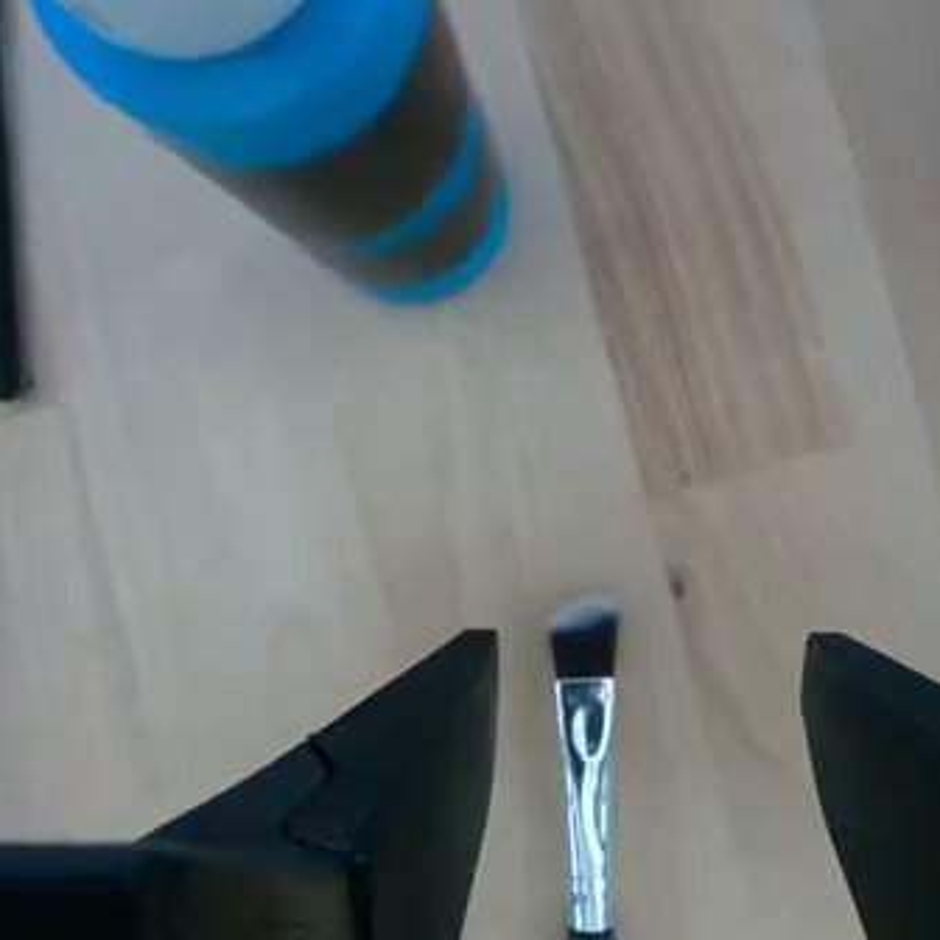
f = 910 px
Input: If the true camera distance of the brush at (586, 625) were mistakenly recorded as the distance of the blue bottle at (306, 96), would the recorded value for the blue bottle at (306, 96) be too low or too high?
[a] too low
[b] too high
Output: [b]
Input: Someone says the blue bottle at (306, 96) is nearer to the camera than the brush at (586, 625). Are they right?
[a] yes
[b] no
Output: [a]
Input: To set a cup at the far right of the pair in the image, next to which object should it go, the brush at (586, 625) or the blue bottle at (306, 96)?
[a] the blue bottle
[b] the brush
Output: [b]
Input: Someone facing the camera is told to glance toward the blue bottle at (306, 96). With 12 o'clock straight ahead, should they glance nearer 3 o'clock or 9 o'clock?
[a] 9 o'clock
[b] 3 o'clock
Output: [b]
